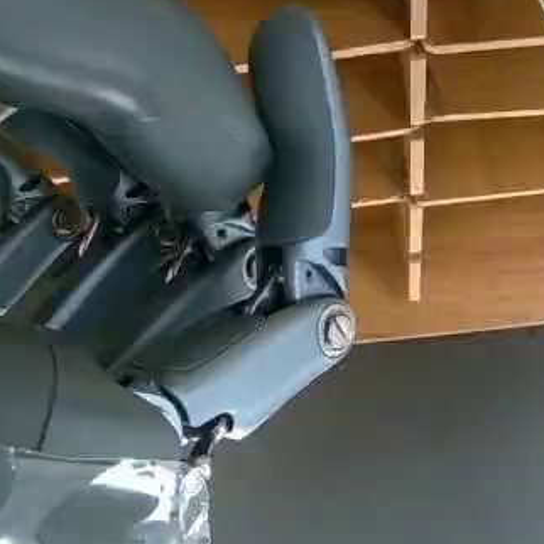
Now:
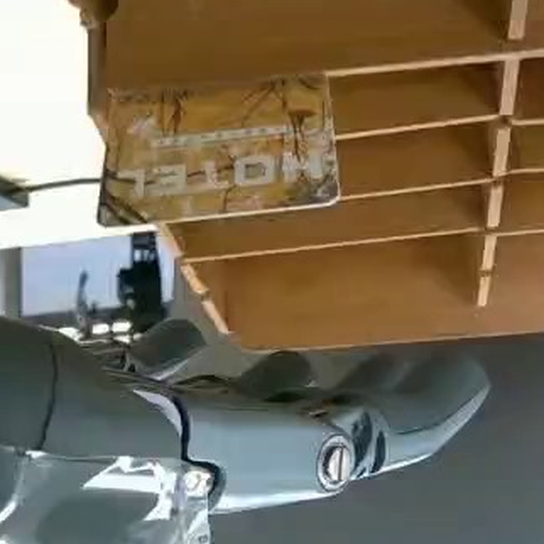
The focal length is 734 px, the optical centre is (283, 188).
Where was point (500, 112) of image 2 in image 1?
[412, 35]
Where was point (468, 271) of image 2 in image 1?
[395, 257]
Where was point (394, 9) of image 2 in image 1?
out of view
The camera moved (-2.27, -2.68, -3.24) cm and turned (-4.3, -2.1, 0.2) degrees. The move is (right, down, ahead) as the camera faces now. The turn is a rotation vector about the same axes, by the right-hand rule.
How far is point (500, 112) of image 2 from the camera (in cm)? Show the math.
Match in image 1: (412, 35)
Lens distortion: small
With the camera's turn undone = (412, 35) rotated by (4.3, 2.1, -0.2) degrees = (442, -25)
Disparity in y = -25 - 112 = -137 px
Pixels from centre = -25 - 188 = -213 px
Depth = (focal length × move down - pixels from centre × move ahead) / disparity = (734 × (-2.68) - (-213) × (-3.24)) / (-137) = (-1967.12 - 690.12) / (-137) = -2657.24 / (-137) = 19.4 cm
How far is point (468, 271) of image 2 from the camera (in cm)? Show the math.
Match in image 1: (395, 257)
Lens distortion: small
With the camera's turn undone = (395, 257) rotated by (4.3, 2.1, -0.2) degrees = (422, 202)
Disparity in y = 202 - 271 = -69 px
Pixels from centre = 202 - 188 = 14 px
Depth = (focal length × move down - pixels from centre × move ahead) / disparity = (734 × (-2.68) - 14 × (-3.24)) / (-69) = (-1967.12 - (-45.36)) / (-69) = -1921.76 / (-69) = 27.9 cm
